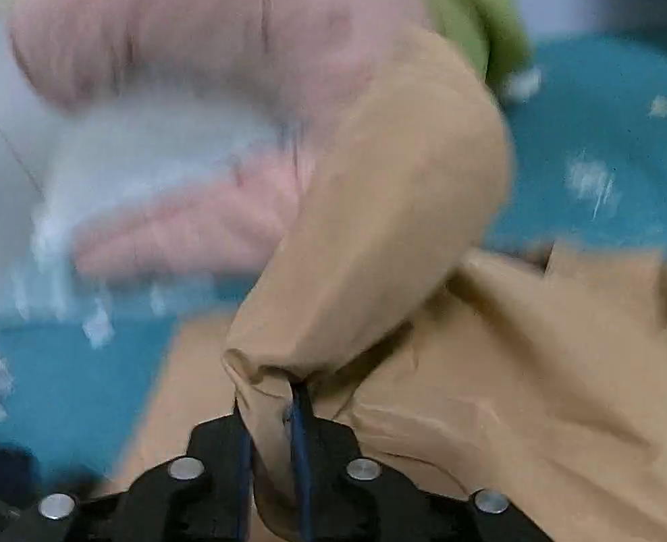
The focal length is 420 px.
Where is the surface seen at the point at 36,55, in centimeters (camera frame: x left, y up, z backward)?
(33.4, 26.4, -34.7)

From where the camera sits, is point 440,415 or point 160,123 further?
point 160,123

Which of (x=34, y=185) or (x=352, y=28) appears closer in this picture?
(x=352, y=28)

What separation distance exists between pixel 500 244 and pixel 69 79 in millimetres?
489

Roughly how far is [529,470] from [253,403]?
0.380ft

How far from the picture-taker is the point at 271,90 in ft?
1.031

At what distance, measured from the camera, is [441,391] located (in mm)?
186

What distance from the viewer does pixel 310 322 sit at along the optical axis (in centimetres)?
11.8

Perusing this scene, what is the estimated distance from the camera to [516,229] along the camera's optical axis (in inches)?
13.08

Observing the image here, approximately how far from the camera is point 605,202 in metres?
0.310

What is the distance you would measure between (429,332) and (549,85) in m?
0.512

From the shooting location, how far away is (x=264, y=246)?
1.174 ft

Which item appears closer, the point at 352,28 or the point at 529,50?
the point at 352,28

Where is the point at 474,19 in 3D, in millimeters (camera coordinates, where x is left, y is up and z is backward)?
(-153, 251, -348)

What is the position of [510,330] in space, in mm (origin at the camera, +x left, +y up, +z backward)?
(-82, -26, -178)

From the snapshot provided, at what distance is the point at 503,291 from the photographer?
0.188 metres

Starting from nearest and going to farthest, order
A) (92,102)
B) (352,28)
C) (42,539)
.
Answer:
(42,539) < (352,28) < (92,102)

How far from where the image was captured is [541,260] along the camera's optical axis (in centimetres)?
28.1

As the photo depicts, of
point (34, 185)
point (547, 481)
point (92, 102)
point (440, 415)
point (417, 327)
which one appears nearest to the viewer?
point (547, 481)

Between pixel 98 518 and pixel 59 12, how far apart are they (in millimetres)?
466

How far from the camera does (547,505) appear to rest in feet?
0.424

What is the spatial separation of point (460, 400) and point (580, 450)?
0.062 metres

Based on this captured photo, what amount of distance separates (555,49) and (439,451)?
30.05 inches
